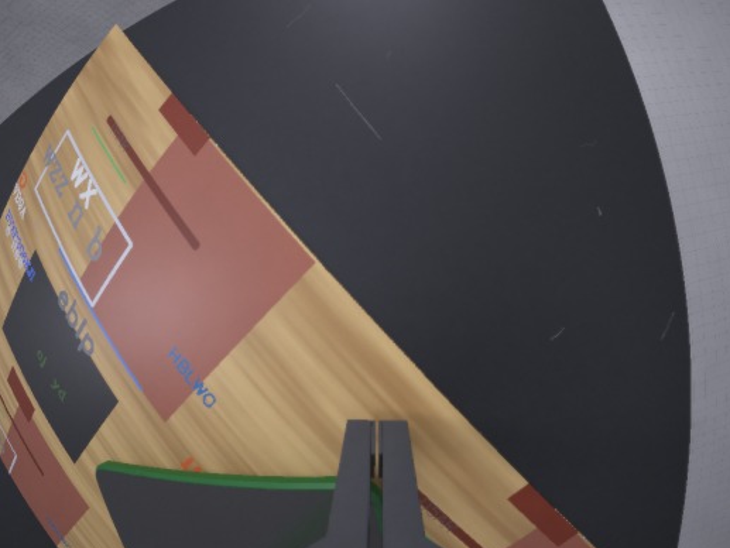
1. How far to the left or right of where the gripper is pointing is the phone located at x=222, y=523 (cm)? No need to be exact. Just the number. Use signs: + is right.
-6
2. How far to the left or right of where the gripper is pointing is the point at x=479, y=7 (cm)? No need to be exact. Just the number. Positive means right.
3
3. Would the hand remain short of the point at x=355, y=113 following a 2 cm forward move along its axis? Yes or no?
Yes.
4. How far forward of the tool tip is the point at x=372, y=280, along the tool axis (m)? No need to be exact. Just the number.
0.02
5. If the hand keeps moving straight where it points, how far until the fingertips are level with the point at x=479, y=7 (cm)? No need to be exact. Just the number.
4
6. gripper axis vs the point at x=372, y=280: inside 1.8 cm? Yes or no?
No.
